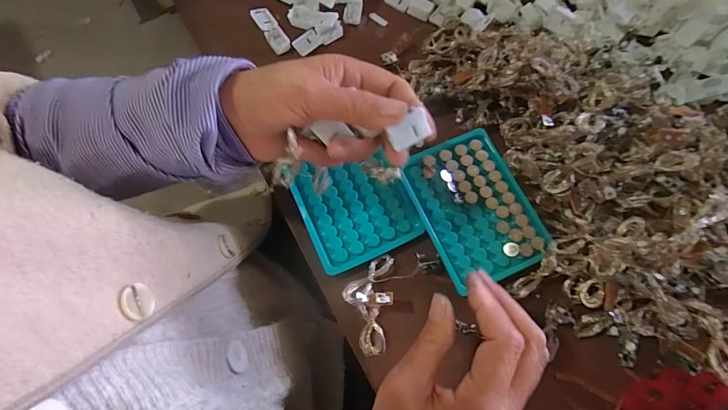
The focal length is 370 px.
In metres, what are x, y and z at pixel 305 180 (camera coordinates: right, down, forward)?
(-0.055, -0.023, 0.351)

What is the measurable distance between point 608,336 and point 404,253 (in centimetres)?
18.2

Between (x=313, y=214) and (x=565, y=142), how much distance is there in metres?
0.24

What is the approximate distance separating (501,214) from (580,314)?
0.342ft

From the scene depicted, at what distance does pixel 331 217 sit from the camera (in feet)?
1.12

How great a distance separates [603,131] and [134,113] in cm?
37.5

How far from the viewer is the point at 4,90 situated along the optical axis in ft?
0.95

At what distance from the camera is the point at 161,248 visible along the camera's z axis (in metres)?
0.26

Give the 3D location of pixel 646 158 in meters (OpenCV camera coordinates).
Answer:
(0.231, -0.038, 0.305)

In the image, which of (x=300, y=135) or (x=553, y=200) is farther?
(x=553, y=200)

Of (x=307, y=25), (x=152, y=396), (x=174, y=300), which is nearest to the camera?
(x=152, y=396)

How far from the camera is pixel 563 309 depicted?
319 millimetres

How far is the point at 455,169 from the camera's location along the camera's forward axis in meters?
0.34

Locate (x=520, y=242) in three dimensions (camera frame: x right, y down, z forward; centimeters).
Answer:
(13.5, 3.2, 32.3)

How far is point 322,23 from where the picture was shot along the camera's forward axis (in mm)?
402

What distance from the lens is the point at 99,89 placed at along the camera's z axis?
0.27 metres

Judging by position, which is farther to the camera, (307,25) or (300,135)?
(307,25)

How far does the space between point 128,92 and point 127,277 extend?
0.417 feet

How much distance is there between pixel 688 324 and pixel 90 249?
1.470ft

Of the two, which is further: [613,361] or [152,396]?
[613,361]

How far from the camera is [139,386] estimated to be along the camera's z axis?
210 millimetres

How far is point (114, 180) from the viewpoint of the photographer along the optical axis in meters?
0.29

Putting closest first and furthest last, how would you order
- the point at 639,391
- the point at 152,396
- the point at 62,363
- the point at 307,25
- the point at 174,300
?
the point at 62,363
the point at 152,396
the point at 174,300
the point at 639,391
the point at 307,25
